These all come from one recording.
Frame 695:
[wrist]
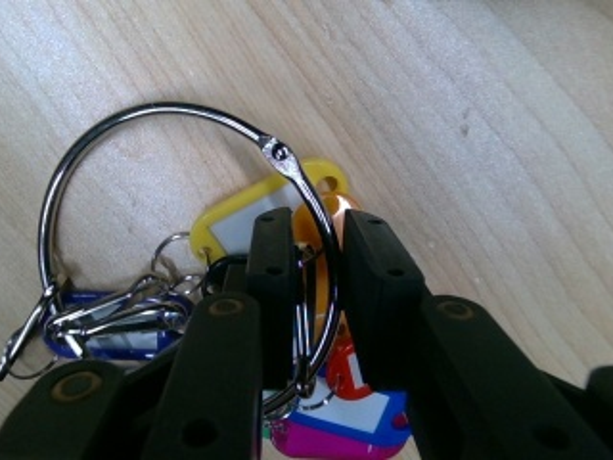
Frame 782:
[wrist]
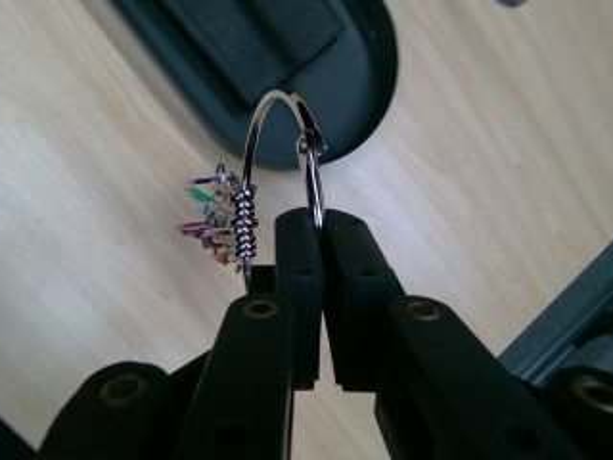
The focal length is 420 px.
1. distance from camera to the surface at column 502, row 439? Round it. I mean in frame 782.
About 5 centimetres.
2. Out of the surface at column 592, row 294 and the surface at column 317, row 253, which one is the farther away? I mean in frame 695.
The surface at column 592, row 294.
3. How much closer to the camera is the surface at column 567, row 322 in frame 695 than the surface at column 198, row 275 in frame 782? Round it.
15 centimetres.
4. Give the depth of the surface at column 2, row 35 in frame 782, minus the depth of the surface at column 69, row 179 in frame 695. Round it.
14 centimetres.
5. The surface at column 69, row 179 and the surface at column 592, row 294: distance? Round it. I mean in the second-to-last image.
About 17 centimetres.
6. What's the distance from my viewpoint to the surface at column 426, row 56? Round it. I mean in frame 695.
About 11 centimetres.
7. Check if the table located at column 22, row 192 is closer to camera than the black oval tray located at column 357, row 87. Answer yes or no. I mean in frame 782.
Yes.
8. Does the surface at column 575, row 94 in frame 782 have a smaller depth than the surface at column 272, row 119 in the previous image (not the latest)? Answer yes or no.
No.
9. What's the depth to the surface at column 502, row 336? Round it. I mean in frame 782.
About 38 centimetres.
